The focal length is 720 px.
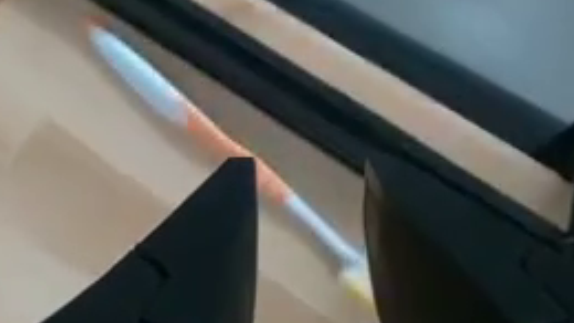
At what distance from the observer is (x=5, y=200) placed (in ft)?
0.974

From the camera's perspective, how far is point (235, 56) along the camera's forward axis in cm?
29.7

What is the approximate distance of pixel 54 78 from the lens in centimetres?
30.9

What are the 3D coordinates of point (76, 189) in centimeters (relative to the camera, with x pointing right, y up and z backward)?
(-8.8, -1.1, -29.9)

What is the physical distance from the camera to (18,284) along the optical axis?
0.947 ft

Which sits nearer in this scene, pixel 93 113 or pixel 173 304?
pixel 173 304

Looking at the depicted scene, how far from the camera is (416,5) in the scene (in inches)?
49.38

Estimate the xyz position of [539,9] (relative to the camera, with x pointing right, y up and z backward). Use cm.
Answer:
(44.1, 26.5, -125.1)

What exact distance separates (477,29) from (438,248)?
1.229 m

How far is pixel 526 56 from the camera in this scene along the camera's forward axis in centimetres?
122.9

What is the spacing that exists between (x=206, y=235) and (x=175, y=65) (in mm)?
239

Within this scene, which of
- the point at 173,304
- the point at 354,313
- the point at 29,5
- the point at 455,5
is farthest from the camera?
the point at 455,5

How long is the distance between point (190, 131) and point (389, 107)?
84 millimetres

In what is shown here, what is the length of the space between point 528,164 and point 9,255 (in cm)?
21.0

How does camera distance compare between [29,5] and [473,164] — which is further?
[29,5]

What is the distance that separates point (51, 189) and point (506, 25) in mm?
1087

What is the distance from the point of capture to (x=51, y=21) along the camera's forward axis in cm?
31.5

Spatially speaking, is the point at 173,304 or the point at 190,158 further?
the point at 190,158

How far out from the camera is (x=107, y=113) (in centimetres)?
30.6

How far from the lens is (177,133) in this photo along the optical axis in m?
0.305

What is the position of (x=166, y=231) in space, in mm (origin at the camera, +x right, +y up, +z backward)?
(-13, -7, -80)

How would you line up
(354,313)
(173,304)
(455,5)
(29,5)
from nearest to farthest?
(173,304) → (354,313) → (29,5) → (455,5)

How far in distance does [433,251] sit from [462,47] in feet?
3.961
